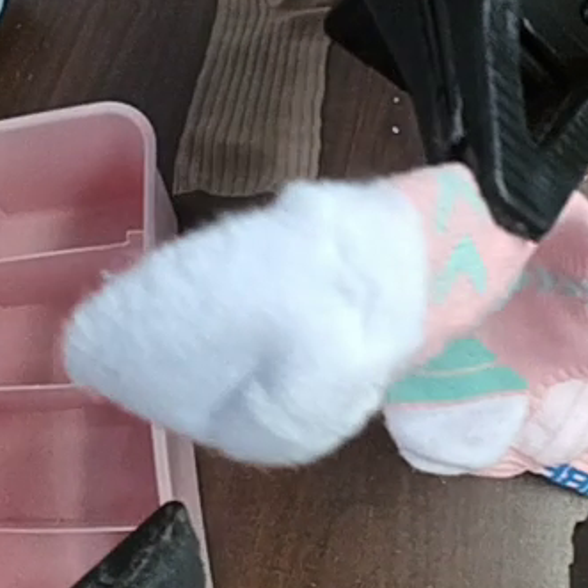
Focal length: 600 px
Picture a shutter sliding up over the image from the bottom. Which gets covered first: the pink sock at (478, 420) or the tan-brown sock at (253, 132)?
1: the tan-brown sock 2: the pink sock
2: the pink sock
If the picture were reflected across its vertical centre line, is the tan-brown sock at (253, 132) then to the left or right of the pink sock at (478, 420)?
1: left 2: right
2: right
Would a leftward swipe starting at the tan-brown sock at (253, 132), as seen by the camera, head toward the pink sock at (478, 420)?
1: yes 2: no
2: no
Suppose the tan-brown sock at (253, 132) were placed in the pink sock at (478, 420)'s spot. Would it appear smaller in the camera image than it does now?
1: no 2: yes
1: no
